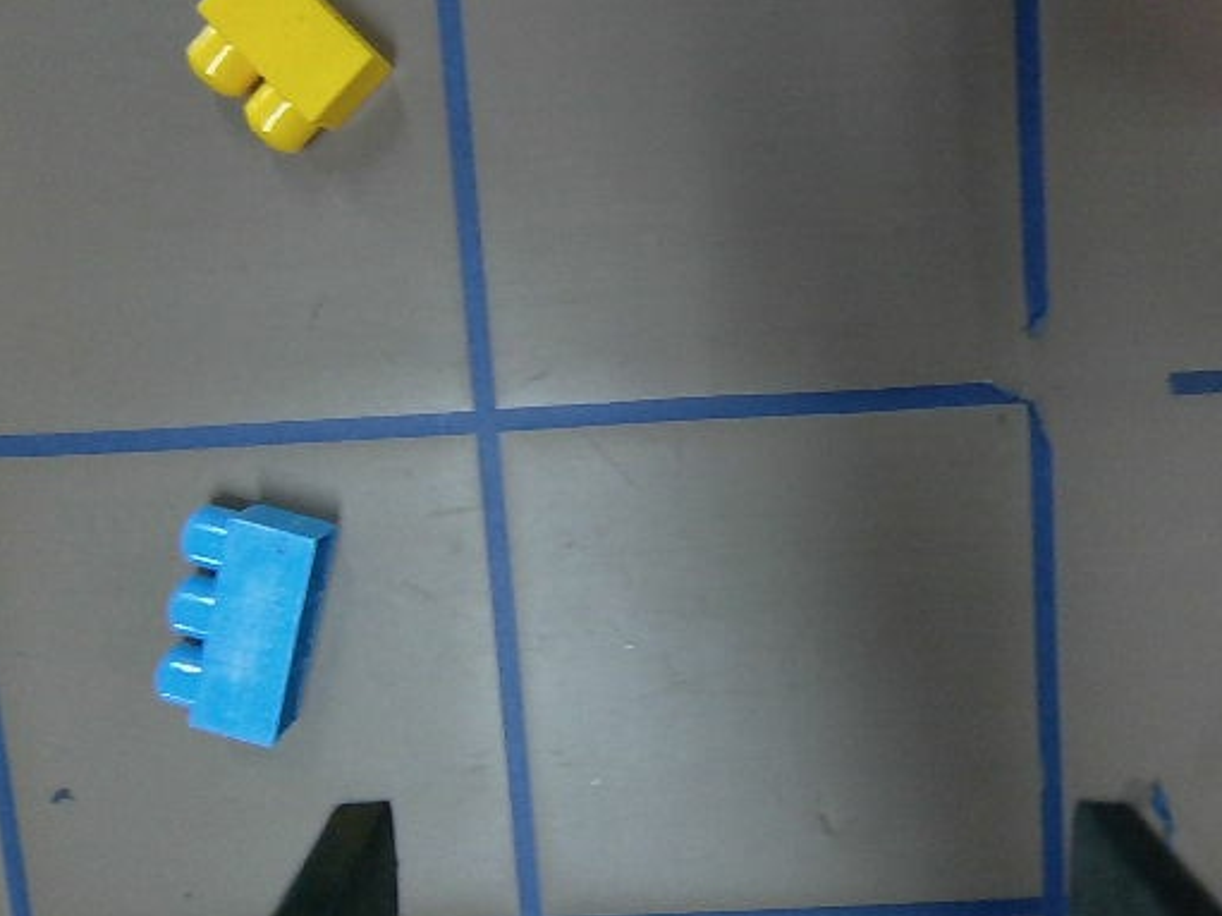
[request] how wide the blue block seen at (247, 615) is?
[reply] 6.4 cm.
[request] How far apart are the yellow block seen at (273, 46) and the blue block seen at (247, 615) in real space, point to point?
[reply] 23.6 cm.
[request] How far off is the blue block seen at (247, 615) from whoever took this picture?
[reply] 47.4 cm.
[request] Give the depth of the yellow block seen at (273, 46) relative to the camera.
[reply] 44.6 cm.
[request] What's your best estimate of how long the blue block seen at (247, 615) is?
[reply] 10.1 cm.
